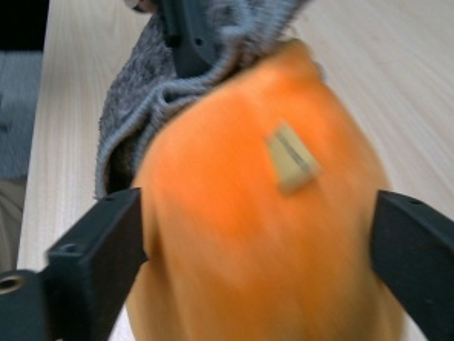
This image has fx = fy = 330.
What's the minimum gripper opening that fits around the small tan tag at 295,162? 1.1 centimeters or so.
